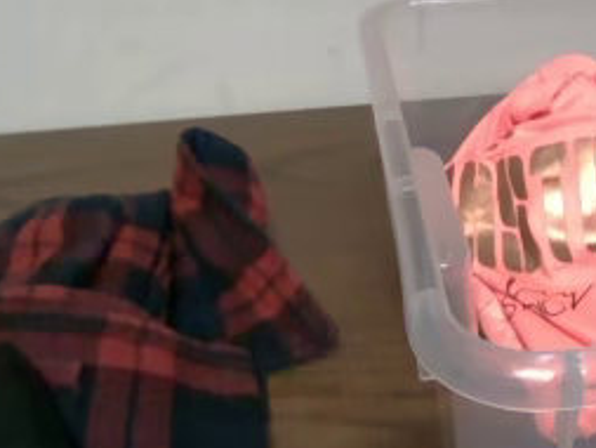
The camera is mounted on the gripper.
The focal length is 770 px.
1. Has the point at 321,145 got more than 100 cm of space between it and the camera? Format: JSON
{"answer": false}
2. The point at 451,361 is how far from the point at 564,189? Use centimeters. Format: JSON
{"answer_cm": 18.8}
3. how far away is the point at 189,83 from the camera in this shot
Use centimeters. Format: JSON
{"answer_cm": 62.4}
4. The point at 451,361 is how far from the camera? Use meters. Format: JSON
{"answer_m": 0.166}
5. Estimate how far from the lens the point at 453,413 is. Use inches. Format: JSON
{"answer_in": 7.2}
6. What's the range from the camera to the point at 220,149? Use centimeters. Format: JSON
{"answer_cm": 40.7}
